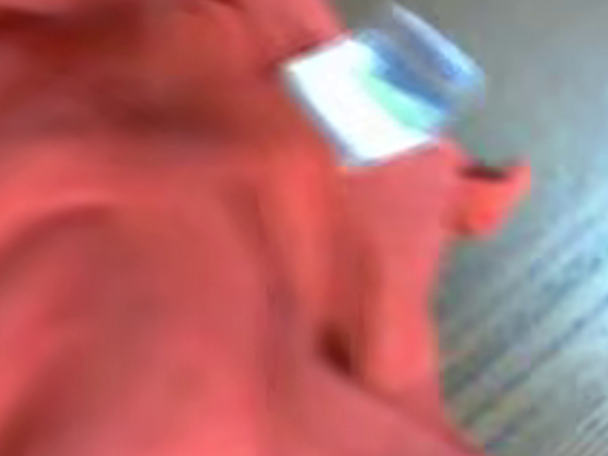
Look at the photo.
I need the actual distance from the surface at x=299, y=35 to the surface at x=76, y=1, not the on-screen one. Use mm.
59

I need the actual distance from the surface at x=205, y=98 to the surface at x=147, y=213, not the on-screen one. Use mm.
29

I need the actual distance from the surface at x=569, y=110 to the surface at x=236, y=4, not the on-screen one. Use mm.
113

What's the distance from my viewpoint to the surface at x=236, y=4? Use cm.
23.4

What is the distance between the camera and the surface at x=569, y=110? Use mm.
297

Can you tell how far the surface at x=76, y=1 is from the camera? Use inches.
8.4

